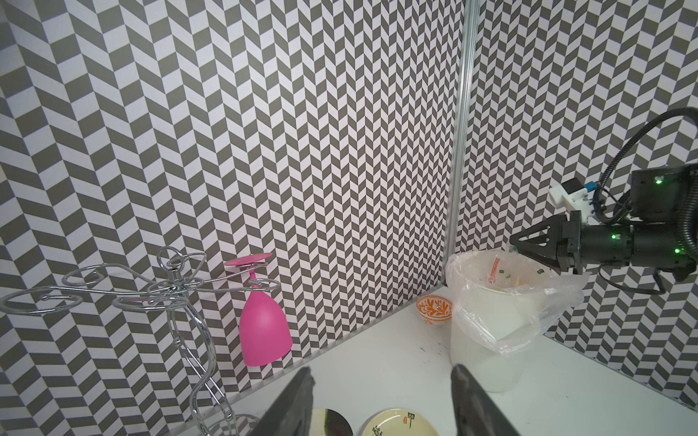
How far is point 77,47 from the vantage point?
307 mm

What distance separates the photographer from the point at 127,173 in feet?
1.181

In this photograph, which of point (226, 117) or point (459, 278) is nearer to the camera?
point (226, 117)

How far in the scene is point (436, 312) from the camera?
2.337ft

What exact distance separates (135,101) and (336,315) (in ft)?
1.816

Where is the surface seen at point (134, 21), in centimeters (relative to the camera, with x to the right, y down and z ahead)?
(-31.7, -26.8, 33.0)

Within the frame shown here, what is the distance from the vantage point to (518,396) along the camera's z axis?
0.512 meters

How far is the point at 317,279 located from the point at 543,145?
653 millimetres

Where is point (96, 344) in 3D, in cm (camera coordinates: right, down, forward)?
(-43.5, 16.3, 38.7)

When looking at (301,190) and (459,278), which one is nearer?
(459,278)

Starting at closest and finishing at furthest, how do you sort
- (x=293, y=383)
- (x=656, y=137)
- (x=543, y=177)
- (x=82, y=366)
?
(x=293, y=383) < (x=82, y=366) < (x=656, y=137) < (x=543, y=177)

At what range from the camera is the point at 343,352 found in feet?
2.098

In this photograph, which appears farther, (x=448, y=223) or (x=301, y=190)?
(x=448, y=223)

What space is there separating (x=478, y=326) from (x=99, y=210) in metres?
0.633

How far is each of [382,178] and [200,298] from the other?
0.475 metres

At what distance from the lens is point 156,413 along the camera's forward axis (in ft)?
1.523

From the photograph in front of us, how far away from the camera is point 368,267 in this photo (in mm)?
689

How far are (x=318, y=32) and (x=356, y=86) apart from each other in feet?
0.379

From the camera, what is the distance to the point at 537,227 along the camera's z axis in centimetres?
42.1

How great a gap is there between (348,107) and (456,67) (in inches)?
15.37

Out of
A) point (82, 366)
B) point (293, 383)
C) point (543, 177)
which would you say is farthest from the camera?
point (543, 177)

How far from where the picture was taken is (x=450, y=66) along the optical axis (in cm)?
69.0

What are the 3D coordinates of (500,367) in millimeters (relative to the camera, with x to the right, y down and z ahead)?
(251, 239, 470)
